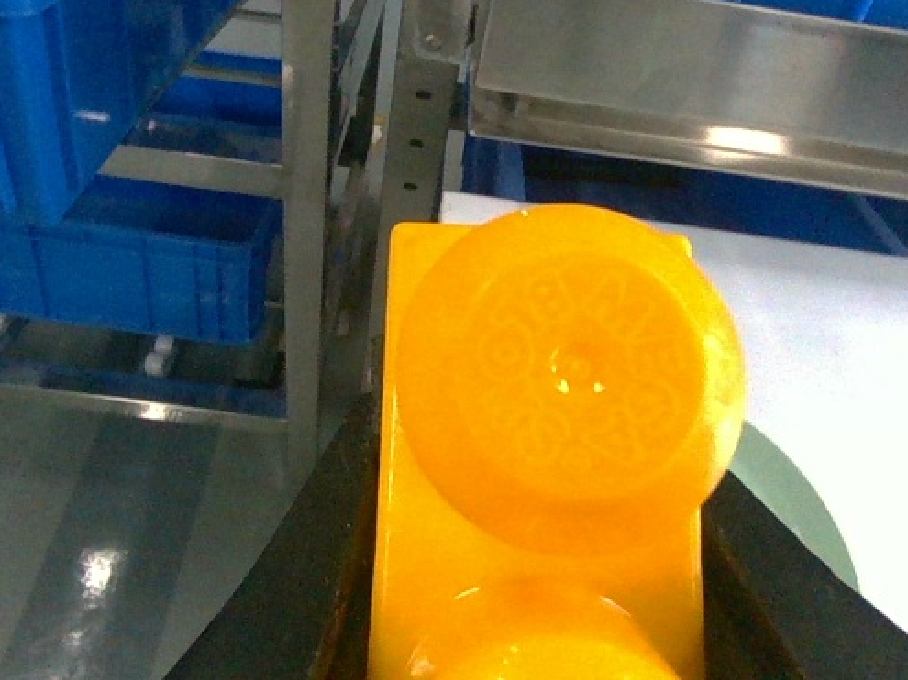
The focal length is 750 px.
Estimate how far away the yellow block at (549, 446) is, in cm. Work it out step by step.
True size ≈ 3.2 cm
Endpoints: (382, 438), (731, 455)
Apparent size = √((731 − 382)² + (455 − 438)²) = 349 px
Depth = focal length × true size ÷ apparent size = 750 × 3.2 ÷ 349 = 6.9 cm
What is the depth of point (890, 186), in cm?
46.7
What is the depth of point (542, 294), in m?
0.065
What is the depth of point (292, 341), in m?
0.801
